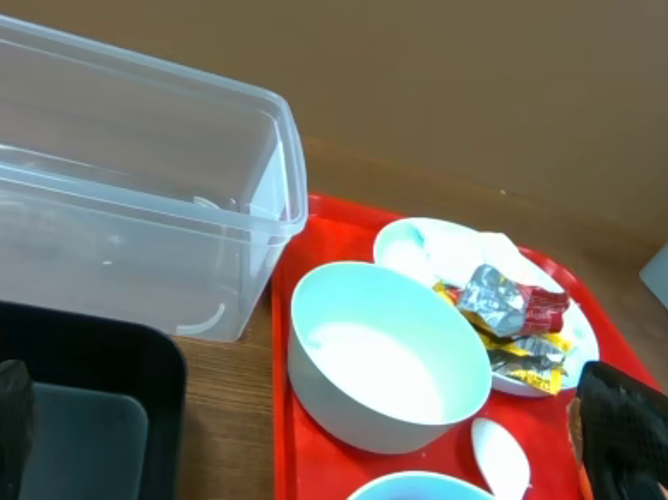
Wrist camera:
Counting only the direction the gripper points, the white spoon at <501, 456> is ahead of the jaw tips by 144 mm.
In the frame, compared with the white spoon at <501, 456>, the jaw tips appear higher.
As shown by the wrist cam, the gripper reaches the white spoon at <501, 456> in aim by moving down.
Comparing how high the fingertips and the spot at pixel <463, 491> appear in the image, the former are higher.
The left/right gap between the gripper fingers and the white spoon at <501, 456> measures 109 mm right.
